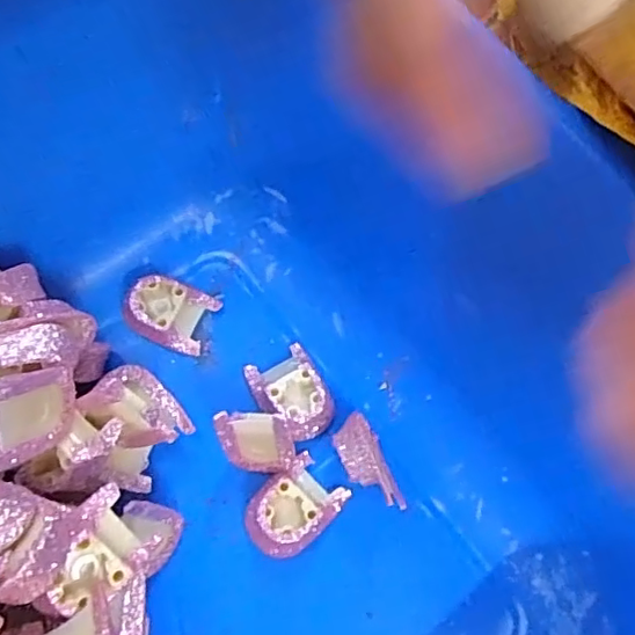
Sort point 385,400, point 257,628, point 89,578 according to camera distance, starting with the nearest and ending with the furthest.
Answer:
point 89,578, point 257,628, point 385,400

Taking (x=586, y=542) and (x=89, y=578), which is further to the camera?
(x=586, y=542)

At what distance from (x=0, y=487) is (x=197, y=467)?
0.409 feet

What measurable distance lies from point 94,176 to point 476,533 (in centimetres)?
29.9

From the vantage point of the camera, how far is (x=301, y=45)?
340mm

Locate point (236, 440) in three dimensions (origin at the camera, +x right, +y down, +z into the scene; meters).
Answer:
(-0.044, 0.067, 0.360)

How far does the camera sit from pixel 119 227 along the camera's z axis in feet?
1.295

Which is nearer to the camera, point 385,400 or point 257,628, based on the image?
point 257,628

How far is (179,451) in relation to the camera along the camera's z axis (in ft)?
1.228

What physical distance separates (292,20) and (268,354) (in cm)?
18.8

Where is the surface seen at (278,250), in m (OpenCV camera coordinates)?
(-0.025, -0.043, 0.422)

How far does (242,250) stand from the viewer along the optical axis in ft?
1.395

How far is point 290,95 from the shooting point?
0.360 metres

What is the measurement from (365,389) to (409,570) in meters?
0.106

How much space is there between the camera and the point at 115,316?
0.403m

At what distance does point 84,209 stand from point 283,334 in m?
0.138

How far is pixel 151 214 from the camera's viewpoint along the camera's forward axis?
400 mm

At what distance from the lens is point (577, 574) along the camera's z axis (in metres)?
0.363

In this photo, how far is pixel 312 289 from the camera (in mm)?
410

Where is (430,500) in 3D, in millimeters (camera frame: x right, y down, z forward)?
(66, 107, 385)

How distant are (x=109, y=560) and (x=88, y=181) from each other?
0.206 meters

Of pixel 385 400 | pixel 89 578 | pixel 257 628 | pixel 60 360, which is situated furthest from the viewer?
pixel 385 400

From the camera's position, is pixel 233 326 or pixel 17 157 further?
pixel 233 326
